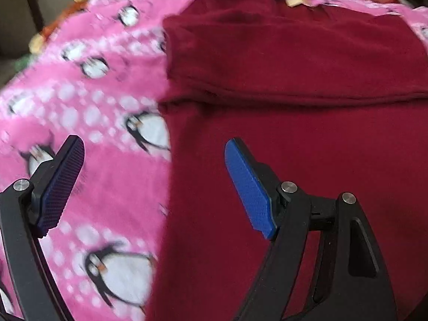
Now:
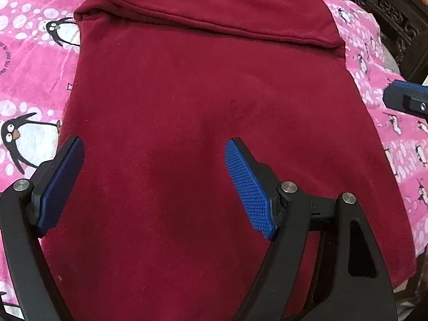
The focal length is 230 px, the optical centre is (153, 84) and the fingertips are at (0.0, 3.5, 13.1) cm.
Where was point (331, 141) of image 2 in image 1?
out of view
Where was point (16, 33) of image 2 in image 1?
[89, 132]
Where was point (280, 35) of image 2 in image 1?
[386, 95]
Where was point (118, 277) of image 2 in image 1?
out of view
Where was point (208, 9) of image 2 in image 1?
[311, 78]
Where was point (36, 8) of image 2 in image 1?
[110, 96]
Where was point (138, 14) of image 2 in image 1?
[235, 100]
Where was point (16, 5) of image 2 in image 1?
[85, 93]
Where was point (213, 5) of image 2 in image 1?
[315, 70]
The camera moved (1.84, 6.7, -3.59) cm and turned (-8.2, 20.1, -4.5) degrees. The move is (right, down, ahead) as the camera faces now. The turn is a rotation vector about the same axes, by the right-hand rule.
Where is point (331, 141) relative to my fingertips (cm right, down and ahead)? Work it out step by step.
Match in image 1: out of view, so can't triangulate
Depth ≈ 16.8 cm
Right of the camera ≈ 17.2 cm
Down from the camera ≈ 5.5 cm
From the fingertips = (right, down, depth) - fingertips = (17.2, 5.5, 16.8) - (0.0, 3.5, 13.1) = (17.2, 2.0, 3.7) cm
Would closing now pinch that exact spot? no
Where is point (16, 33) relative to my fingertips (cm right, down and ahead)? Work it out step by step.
Match in image 1: (89, 132)
Lens distortion: too large to triangulate
Depth ≈ 21.7 cm
Right of the camera ≈ -15.1 cm
Down from the camera ≈ -5.6 cm
From the fingertips = (right, down, depth) - fingertips = (-15.1, -5.6, 21.7) - (0.0, 3.5, 13.1) = (-15.1, -9.1, 8.6) cm
Would closing now pinch that exact spot? no
